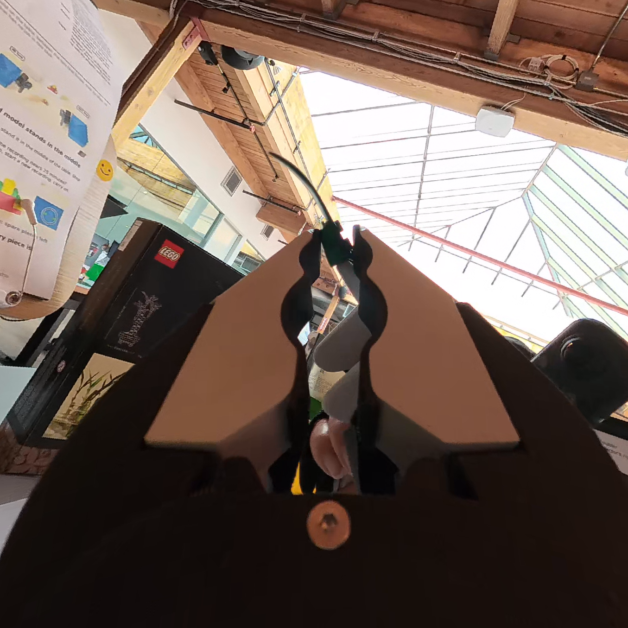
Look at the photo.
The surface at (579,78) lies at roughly 81 in from the camera.
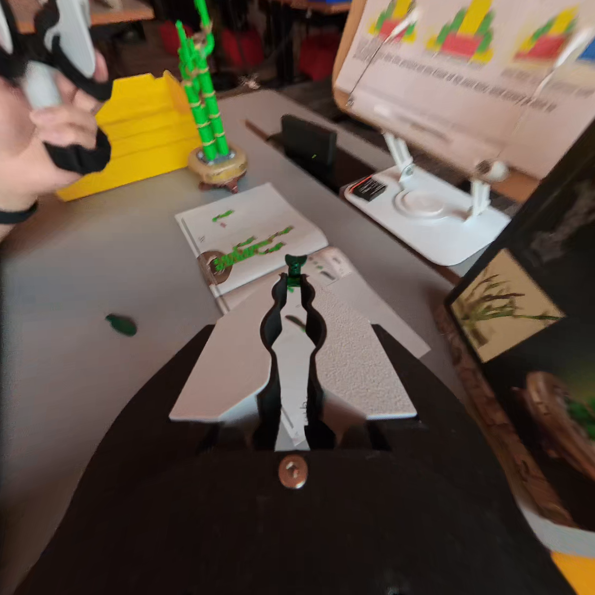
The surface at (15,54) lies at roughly 8 in from the camera.
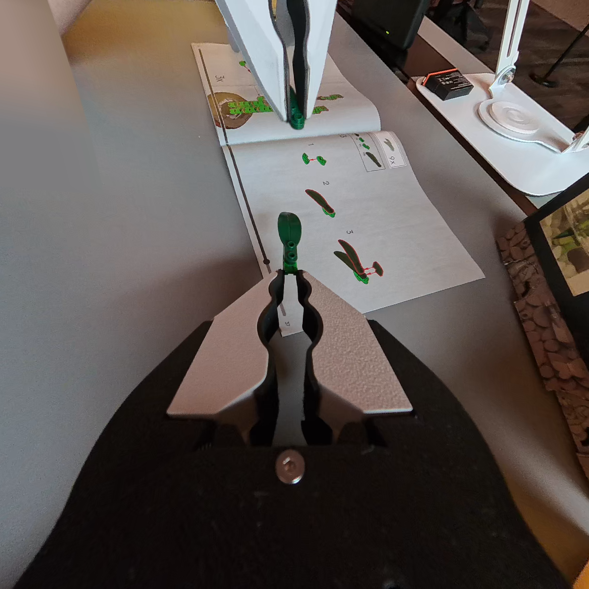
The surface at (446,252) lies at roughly 8 in from the camera.
